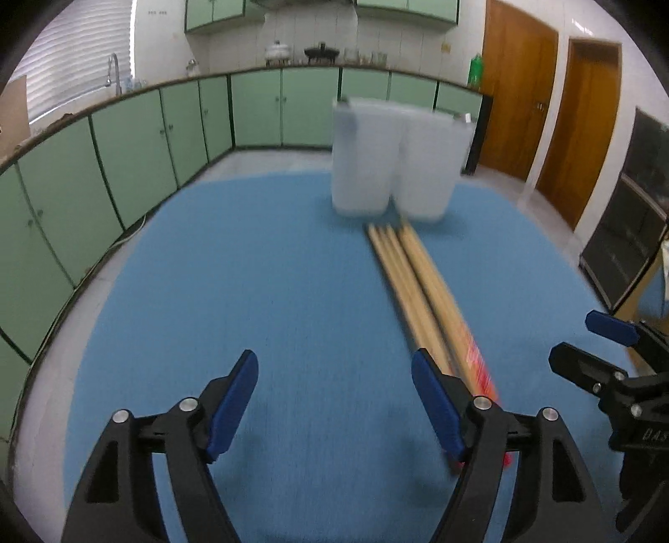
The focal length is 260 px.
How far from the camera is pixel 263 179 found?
1.106 feet

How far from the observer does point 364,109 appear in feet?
0.615

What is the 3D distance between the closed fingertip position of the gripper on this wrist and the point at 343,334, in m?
0.041

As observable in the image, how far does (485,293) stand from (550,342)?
0.084 meters

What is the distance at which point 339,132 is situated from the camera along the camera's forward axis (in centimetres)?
21.1

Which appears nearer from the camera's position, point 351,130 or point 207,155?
point 351,130

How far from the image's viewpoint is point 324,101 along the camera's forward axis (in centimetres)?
159.2

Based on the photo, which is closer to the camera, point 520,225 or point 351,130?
point 351,130

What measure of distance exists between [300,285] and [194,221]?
0.546ft

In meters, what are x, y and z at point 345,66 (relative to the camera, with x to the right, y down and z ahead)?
(0.086, -1.582, 1.363)

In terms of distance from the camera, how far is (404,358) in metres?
0.160

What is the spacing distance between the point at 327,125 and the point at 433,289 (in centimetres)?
199.6

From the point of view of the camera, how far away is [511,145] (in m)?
1.897

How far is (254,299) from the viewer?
0.618 feet

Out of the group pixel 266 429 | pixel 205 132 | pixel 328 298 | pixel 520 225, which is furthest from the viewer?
pixel 205 132

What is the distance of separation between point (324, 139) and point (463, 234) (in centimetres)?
193.0

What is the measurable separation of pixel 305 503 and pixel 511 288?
0.249 metres

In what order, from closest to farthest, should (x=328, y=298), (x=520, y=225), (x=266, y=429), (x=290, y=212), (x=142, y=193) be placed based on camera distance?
(x=266, y=429), (x=328, y=298), (x=290, y=212), (x=520, y=225), (x=142, y=193)

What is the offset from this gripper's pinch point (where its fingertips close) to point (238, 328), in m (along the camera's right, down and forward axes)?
(-0.067, -0.003, 0.039)

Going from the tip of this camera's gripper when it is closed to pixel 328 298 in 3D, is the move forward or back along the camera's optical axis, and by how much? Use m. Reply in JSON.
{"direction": "forward", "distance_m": 0.063}

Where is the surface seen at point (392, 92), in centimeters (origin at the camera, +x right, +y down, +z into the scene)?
(42.7, -140.6, 145.9)

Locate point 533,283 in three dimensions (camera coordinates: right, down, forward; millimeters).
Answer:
(219, -1, 219)

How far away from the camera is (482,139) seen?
5.084 feet

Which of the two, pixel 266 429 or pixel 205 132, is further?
pixel 205 132

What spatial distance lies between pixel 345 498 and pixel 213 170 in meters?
2.039

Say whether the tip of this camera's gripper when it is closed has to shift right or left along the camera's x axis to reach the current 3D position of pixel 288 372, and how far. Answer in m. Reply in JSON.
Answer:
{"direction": "left", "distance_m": 0.028}

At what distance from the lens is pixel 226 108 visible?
1.621 meters
